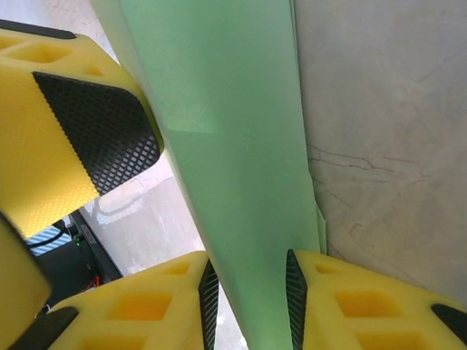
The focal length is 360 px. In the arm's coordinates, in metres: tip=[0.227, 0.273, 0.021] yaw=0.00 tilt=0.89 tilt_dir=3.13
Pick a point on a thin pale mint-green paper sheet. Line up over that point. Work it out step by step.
Thin pale mint-green paper sheet: at (190, 4)
Where the gripper would land: (251, 268)
Offset right in the picture ≈ -0.005 m
Offset up in the picture ≈ 0.065 m
Picture right, in the arm's axes = (cos(yaw), sin(yaw)) = (cos(0.00), sin(0.00)) = (1.000, 0.000)
Picture up, in the arm's axes = (-sin(yaw), cos(yaw)) = (0.000, 1.000)
Move = offset right · picture right + offset up · picture up = -0.005 · (1.000, 0.000) + 0.065 · (0.000, 1.000) = (-0.005, 0.065) m
Target = tip + move = (0.227, 0.273) + (-0.005, 0.065) = (0.222, 0.338) m
Length of the move = √((-0.005)² + 0.065²) = 0.065 m
Already lined up (within 0.02 m)? 0.065 ≥ 0.02, so no
